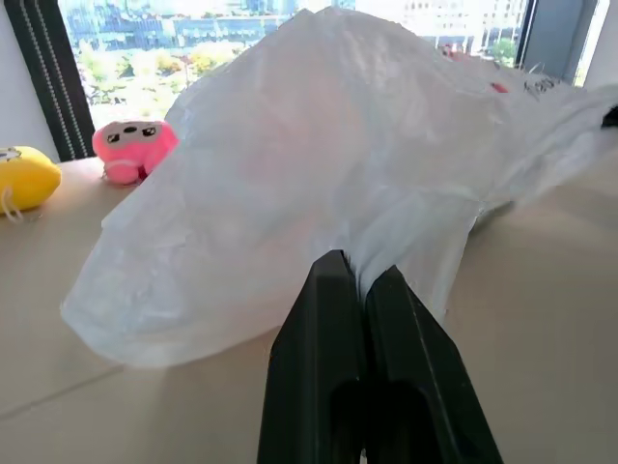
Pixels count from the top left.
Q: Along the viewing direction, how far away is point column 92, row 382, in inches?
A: 7.0 inches
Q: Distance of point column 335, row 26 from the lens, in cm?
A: 14.5 centimetres
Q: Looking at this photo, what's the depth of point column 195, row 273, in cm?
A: 14.3 centimetres
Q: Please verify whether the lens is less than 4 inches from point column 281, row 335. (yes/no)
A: yes
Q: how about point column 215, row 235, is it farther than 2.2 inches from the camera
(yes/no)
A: yes
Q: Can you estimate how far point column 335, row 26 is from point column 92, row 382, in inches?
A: 7.4 inches
